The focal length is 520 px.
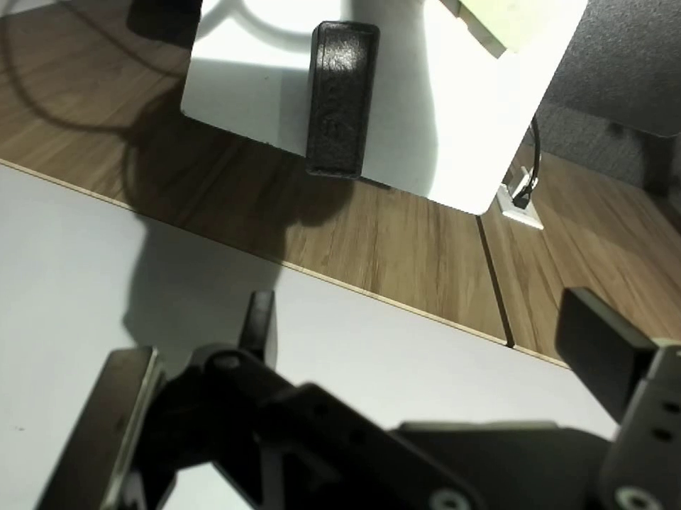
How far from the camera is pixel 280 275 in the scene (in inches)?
24.34

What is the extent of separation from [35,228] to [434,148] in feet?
1.357

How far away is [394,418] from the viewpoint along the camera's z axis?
50.0cm

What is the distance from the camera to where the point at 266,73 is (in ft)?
1.514

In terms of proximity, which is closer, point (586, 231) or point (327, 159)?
point (327, 159)

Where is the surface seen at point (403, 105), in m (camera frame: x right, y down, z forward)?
(0.056, -0.131, 0.460)

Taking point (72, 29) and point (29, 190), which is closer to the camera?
point (29, 190)

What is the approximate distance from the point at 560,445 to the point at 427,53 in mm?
407

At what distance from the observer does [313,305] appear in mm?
592

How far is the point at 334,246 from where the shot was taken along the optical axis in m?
0.703

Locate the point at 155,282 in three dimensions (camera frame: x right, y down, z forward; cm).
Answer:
(-19.0, 2.8, 52.9)

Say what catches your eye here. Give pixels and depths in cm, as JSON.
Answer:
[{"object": "black oblong block", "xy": [343, 100], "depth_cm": 45.4}, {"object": "glossy white board", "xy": [50, 256], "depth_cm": 51.0}, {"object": "white tray", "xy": [401, 134], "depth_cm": 46.8}]

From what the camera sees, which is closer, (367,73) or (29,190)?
(367,73)

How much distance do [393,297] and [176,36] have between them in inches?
34.70

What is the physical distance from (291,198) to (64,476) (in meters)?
0.704

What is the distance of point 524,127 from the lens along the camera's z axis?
45.5cm

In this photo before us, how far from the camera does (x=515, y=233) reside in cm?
91.5

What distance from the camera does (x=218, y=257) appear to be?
1.969ft
